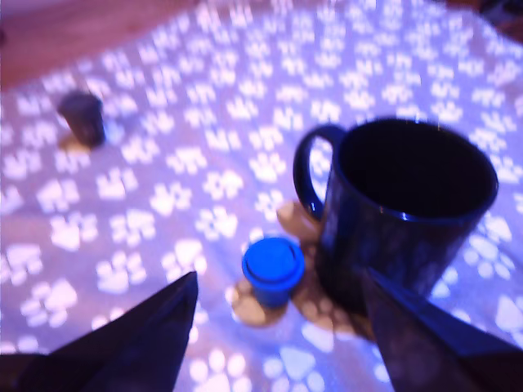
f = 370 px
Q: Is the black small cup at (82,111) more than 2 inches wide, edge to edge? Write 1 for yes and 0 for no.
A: 0
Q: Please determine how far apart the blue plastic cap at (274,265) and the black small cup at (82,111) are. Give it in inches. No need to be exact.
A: Roughly 8 inches.
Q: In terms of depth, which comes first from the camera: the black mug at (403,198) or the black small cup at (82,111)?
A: The black mug.
